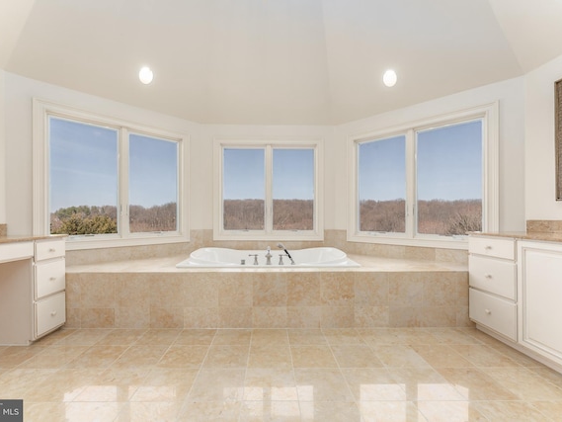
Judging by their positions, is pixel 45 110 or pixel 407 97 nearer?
pixel 45 110

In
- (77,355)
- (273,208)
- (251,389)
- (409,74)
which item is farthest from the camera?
(273,208)

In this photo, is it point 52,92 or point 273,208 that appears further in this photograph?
point 273,208

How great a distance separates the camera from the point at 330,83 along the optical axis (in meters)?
3.36

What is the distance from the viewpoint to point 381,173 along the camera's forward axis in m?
3.62

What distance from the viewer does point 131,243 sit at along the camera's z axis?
3.16 metres

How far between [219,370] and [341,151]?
2.96 m

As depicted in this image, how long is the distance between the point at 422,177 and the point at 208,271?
103 inches

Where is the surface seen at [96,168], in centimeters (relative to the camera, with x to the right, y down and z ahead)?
(-206, -47, 301)

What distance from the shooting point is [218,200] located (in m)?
3.70

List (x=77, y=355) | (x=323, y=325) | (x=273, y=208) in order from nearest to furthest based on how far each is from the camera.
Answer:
(x=77, y=355) < (x=323, y=325) < (x=273, y=208)

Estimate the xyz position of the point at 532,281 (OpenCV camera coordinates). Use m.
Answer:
(1.72, 0.48, 1.96)

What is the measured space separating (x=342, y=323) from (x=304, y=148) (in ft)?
7.63

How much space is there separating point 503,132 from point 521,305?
1657 millimetres

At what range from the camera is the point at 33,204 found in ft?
8.24

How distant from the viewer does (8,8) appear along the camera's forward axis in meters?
2.10

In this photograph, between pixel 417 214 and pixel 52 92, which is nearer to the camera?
pixel 52 92

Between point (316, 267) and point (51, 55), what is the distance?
3.14 metres

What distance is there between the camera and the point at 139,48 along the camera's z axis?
2750 millimetres

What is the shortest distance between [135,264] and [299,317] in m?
1.75

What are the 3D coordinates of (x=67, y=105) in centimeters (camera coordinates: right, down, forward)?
(-216, -107, 271)

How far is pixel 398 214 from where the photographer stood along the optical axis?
3.47m

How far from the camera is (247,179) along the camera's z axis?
3834 mm
